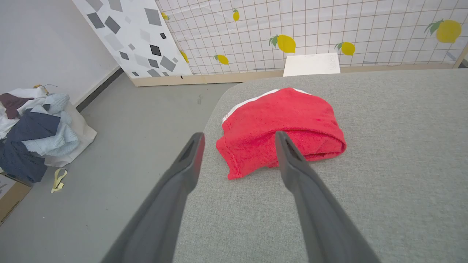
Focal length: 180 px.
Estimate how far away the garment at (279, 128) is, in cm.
25.6
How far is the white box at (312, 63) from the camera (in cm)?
73.0
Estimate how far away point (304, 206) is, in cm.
6.5
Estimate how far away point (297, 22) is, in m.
0.726
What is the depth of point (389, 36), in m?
0.667
